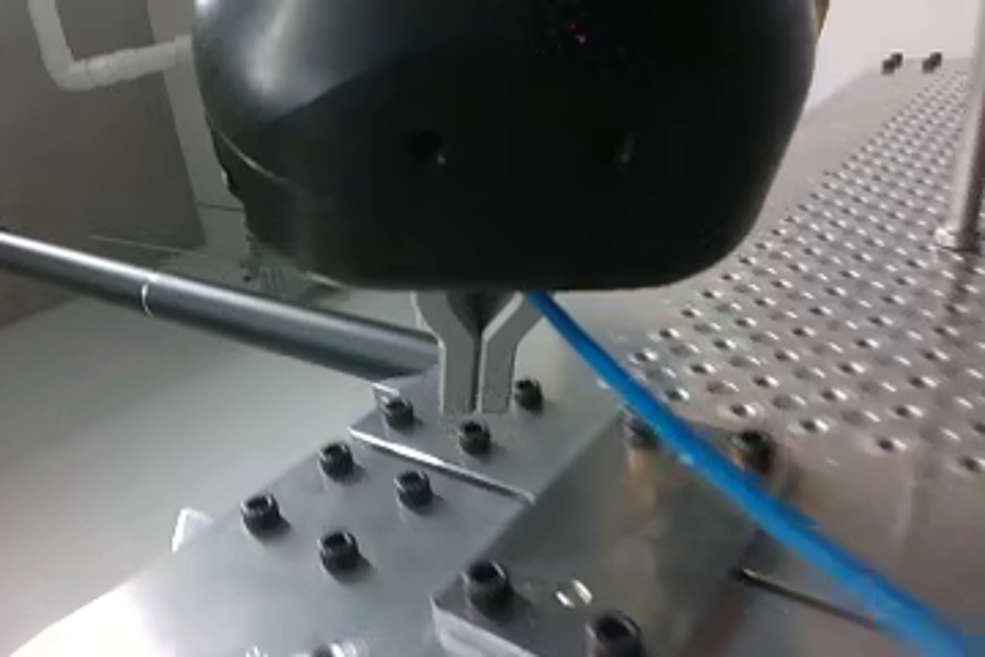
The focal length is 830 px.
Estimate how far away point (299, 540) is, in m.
0.22
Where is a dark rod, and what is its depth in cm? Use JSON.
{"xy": [362, 349], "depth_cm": 39.8}
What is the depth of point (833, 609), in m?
0.18
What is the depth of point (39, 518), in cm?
152.8
